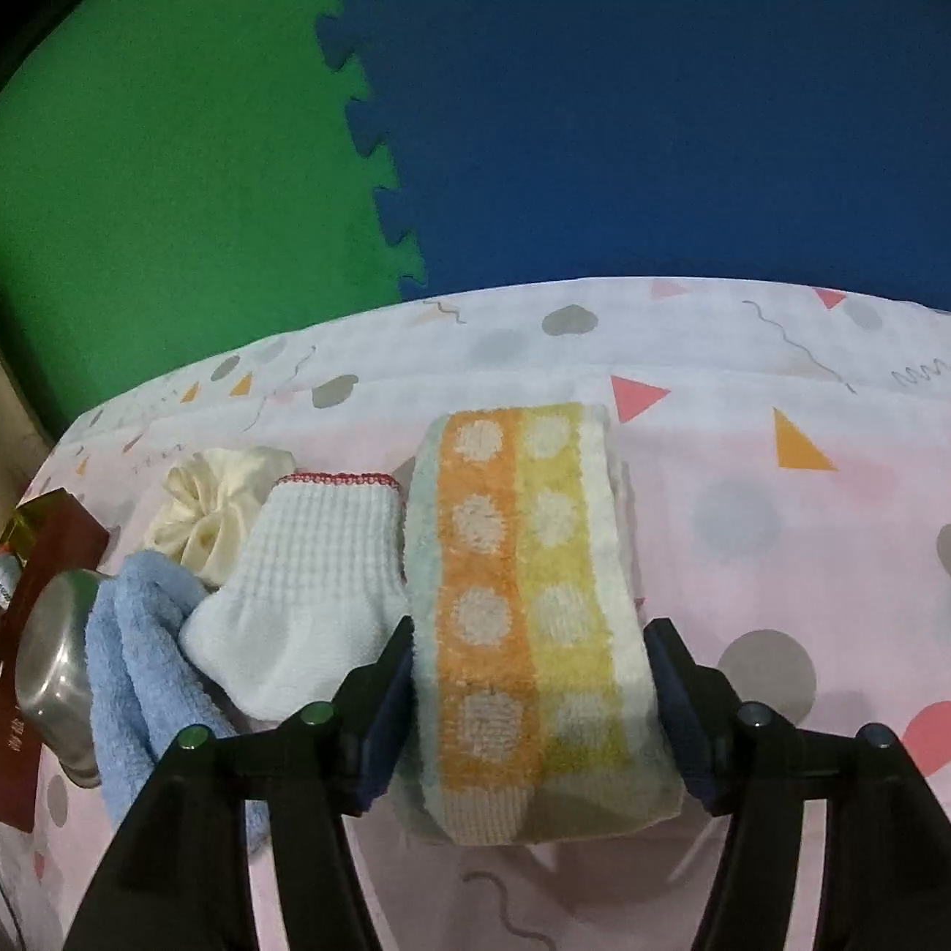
- the folded towel physical width (cm): 5
- more distant: the table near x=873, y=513 or the folded towel: table
- depth of the white sock (cm): 12
- est. distance the white sock near x=309, y=579 to the folded towel near x=529, y=622 (cm): 7
